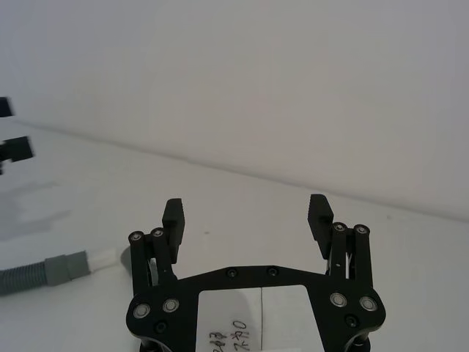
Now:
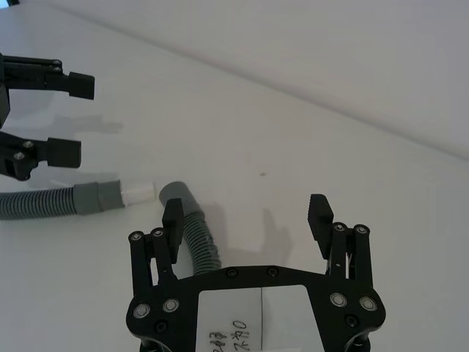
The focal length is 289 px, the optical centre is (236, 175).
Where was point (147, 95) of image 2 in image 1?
[101, 183]
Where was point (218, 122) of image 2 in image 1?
[164, 194]
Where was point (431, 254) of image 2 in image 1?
hidden
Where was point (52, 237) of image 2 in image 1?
[23, 312]
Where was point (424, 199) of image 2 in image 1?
hidden
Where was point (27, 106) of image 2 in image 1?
out of view
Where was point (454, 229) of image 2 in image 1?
hidden
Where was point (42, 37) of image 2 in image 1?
out of view
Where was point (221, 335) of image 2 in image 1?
on the gripper
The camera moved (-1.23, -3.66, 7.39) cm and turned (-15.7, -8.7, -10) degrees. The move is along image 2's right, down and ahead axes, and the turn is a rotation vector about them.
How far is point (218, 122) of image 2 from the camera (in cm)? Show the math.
Same point in image 1: (164, 194)
Lens distortion: small
Corrected for the turn = (164, 194) rotated by (15.7, 8.7, 10) degrees = (213, 106)
Parallax in y = 106 - 122 = -16 px
Pixels from centre = 106 - 175 = -69 px
Depth = (focal length * move down - pixels from centre * move ahead) / parallax = (289 * (-3.66) - (-69) * 7.39) / (-16) = (-1057.74 - (-509.91)) / (-16) = -547.83 / (-16) = 34.2 cm
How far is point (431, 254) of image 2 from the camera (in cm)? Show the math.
Same point in image 1: hidden, so can't triangulate
Depth ≈ 26.1 cm
